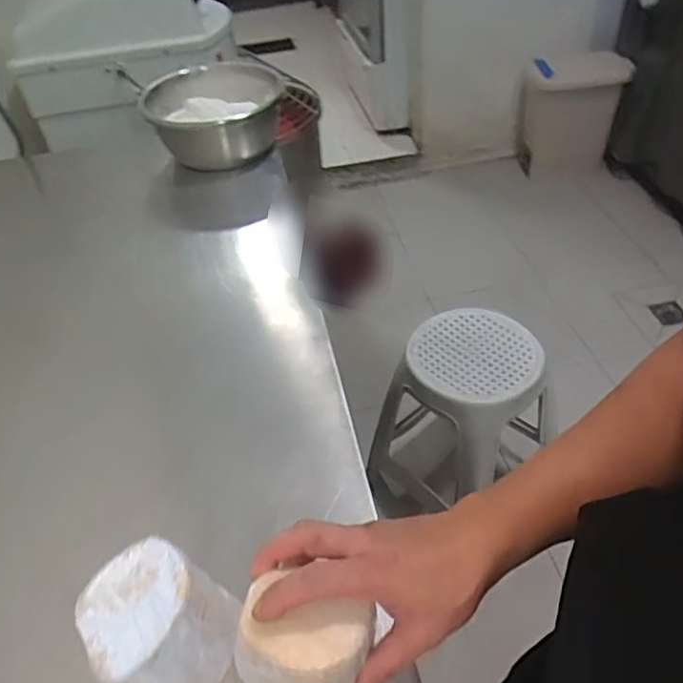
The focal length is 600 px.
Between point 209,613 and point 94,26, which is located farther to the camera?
point 94,26

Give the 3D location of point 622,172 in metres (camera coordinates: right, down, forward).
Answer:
(1.058, -0.638, 2.275)

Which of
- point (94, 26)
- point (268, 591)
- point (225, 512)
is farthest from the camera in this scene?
point (94, 26)

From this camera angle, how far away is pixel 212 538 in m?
1.024

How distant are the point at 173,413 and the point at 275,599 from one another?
677 millimetres

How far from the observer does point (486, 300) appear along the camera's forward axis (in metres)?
2.010

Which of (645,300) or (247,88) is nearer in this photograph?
(247,88)

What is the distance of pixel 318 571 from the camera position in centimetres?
39.0

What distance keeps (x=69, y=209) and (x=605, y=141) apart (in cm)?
187.9

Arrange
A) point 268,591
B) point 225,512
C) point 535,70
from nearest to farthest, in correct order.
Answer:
1. point 268,591
2. point 225,512
3. point 535,70

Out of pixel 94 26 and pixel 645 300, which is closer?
pixel 94 26

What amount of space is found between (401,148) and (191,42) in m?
1.195

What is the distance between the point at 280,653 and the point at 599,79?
2275mm

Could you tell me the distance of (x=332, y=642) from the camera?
390 mm

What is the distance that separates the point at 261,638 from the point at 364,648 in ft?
0.222

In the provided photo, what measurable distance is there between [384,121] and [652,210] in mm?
1100

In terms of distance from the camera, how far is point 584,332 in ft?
6.280

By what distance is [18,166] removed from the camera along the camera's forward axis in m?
1.251

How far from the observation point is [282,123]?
1.776 meters

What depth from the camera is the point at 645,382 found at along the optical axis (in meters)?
0.412

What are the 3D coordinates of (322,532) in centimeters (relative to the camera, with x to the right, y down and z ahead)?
(-1.3, 13.2, 41.8)

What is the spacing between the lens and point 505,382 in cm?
115.9

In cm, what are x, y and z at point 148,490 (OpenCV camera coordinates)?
(-31.5, 24.4, 98.8)
